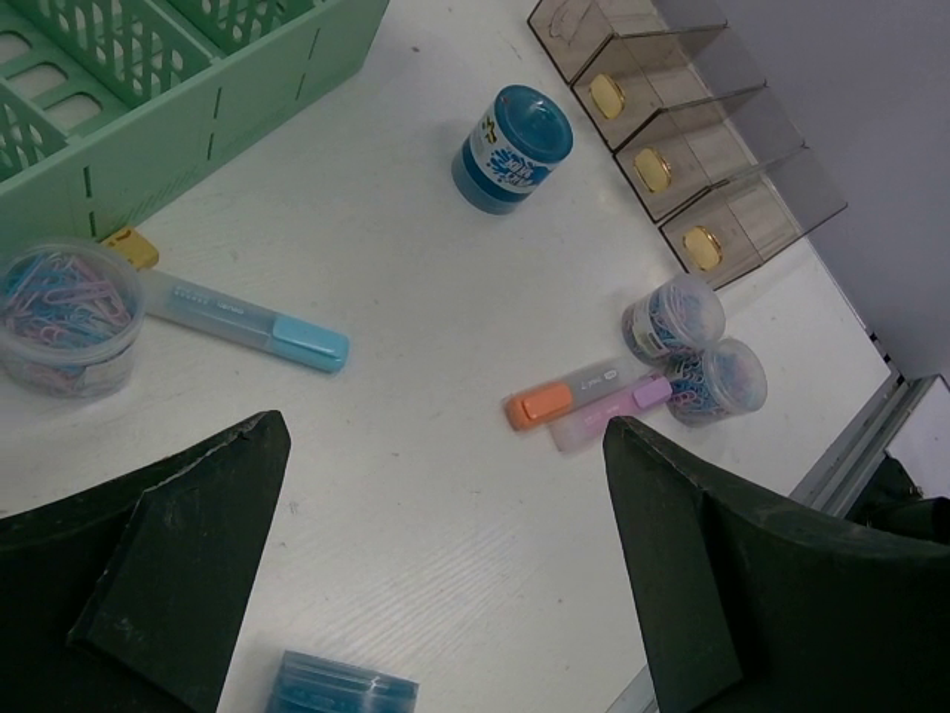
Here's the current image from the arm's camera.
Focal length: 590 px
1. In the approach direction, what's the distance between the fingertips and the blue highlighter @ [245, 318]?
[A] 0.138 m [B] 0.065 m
A
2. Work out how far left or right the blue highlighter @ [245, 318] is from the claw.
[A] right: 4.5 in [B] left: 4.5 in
B
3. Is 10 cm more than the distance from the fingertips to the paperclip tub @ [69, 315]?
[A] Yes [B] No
B
